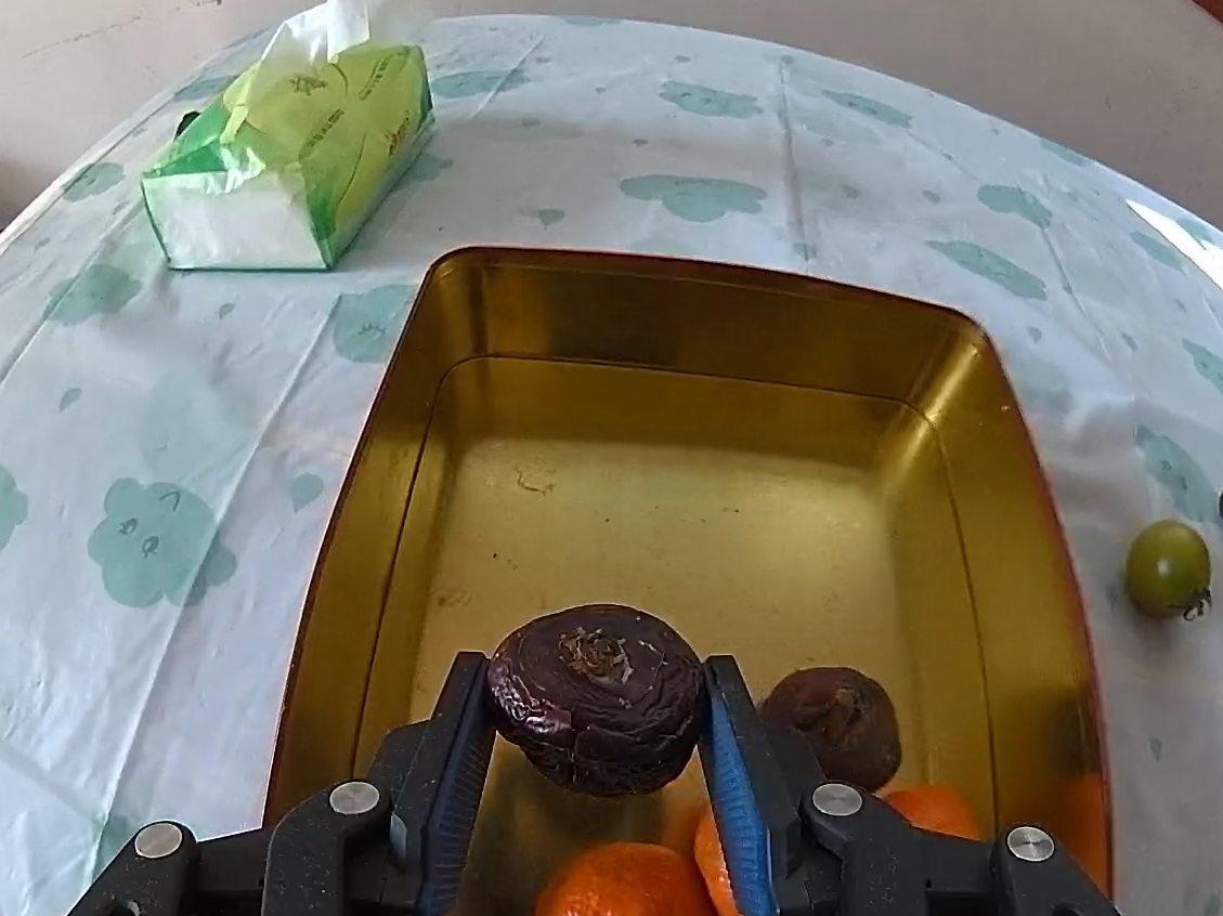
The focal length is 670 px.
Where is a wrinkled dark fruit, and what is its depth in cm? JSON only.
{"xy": [598, 691], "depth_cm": 10.9}
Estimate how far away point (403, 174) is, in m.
0.293
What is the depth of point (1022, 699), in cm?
14.8
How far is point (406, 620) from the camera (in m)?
0.173
